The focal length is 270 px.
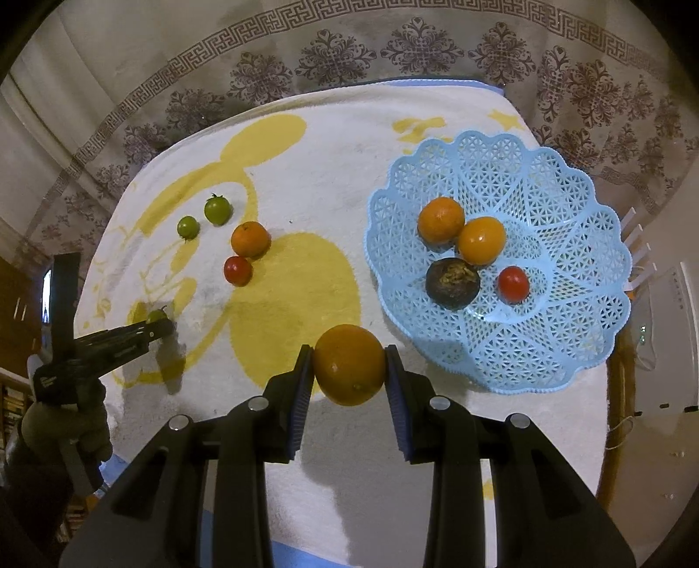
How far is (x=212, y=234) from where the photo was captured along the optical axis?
1.000ft

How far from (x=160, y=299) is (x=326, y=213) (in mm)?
239

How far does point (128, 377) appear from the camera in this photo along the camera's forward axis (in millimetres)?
257

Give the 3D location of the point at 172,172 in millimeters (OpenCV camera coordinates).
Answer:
(-326, -214, 394)

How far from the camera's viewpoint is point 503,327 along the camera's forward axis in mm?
180

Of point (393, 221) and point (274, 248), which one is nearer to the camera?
point (393, 221)

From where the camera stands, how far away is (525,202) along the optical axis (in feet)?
0.669

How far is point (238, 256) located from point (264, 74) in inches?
16.06

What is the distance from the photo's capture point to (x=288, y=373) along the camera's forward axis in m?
0.097

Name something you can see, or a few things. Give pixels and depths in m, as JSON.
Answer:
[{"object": "pale blue lattice plastic basket", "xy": [568, 210], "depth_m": 0.174}, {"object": "large round orange", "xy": [350, 365], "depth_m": 0.106}, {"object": "red tomato", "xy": [512, 285], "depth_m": 0.169}, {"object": "dark round fruit", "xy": [453, 284], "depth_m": 0.177}]

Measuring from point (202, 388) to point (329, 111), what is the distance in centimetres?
40.4

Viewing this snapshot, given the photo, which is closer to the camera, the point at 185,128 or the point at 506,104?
the point at 506,104

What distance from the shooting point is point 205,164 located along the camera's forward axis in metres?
0.370

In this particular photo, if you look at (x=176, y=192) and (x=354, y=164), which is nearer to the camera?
(x=354, y=164)

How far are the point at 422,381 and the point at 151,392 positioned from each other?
0.316 metres

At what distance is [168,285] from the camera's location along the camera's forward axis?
0.294 meters

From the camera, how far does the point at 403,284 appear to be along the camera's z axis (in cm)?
18.5

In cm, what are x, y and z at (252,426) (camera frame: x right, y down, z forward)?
(-2.8, 4.1, 6.8)
